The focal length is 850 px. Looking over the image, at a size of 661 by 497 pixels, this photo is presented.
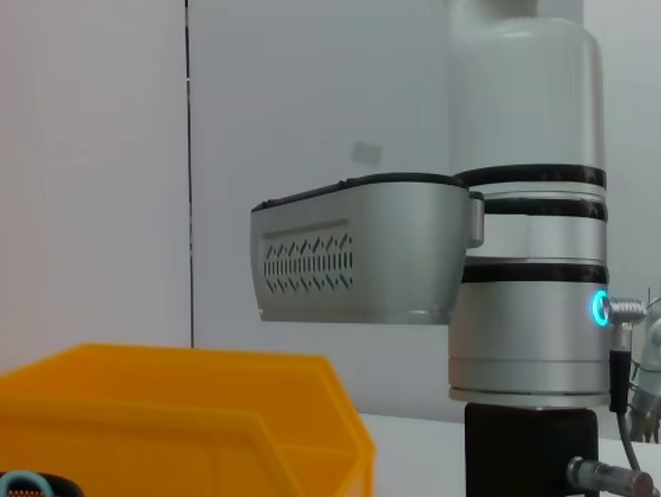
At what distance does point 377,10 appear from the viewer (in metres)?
0.843

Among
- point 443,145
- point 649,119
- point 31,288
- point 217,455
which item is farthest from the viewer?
point 649,119

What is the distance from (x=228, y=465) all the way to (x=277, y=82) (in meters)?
0.523

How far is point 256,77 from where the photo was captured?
2.900 feet

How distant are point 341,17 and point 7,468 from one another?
55.3 cm

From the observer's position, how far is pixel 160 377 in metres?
0.583

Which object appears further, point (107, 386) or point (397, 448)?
point (397, 448)

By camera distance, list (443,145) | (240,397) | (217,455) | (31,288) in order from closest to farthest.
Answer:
(217,455) < (240,397) < (31,288) < (443,145)

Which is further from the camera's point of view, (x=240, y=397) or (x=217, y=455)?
(x=240, y=397)

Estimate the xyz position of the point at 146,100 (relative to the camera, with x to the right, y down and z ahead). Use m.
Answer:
(-0.180, -0.144, 0.828)

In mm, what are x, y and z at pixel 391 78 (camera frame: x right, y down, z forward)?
(61, -169, 845)

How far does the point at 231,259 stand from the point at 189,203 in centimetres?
7.6

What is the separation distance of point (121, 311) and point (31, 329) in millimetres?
132

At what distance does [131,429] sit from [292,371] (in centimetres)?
13.7

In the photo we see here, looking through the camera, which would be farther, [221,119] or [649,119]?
[649,119]

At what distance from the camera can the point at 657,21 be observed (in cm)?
218.0

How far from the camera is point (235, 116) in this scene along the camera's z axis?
2.932 ft

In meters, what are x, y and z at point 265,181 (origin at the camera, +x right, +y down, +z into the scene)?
(-0.069, -0.071, 0.892)

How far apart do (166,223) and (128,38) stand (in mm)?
187

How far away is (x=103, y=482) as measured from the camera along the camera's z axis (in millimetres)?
463

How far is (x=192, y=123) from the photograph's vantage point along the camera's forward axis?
2.976 ft

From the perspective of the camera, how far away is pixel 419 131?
842 mm

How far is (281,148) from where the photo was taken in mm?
884
